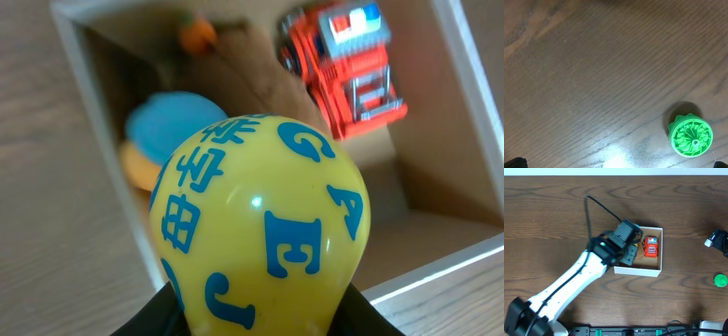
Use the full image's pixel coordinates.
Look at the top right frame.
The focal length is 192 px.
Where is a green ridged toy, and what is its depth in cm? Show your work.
Pixel: (691, 136)
Edge pixels: (668, 135), (712, 135)
Size in the image = 712 − 668 = 44 px
Actual size ≈ 5.3 cm
Distance = focal length × actual size / size in the image = 192 × 5.3 / 44 = 23.1 cm
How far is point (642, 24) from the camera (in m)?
0.223
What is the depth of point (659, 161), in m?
0.265
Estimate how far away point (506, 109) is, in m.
0.252
